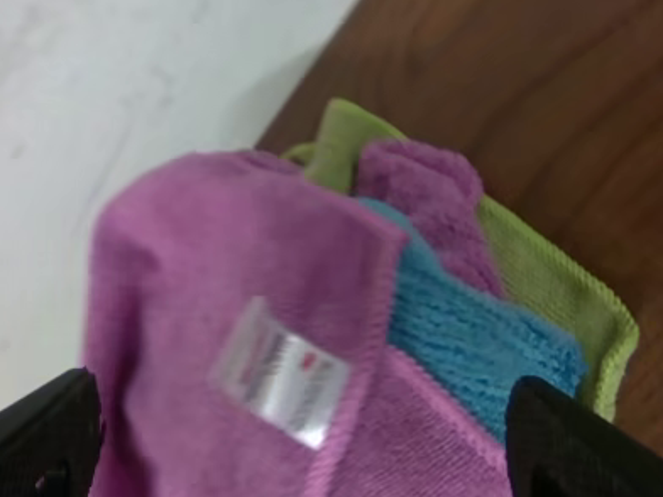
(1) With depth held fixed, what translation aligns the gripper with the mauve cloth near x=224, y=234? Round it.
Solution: 2 cm left, 0 cm up
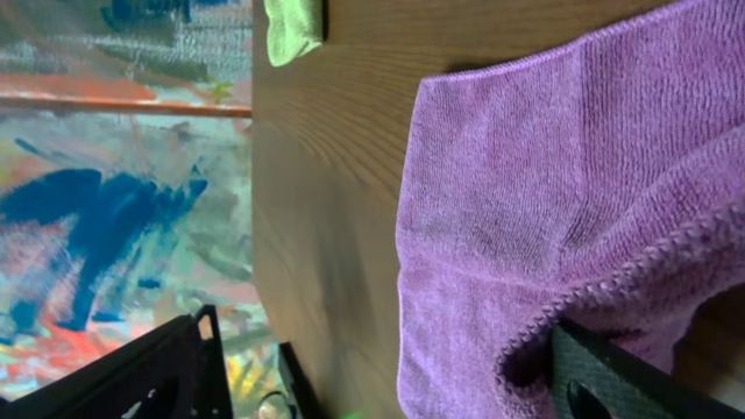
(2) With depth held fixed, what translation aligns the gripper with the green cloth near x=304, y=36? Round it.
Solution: 8 cm left, 7 cm up
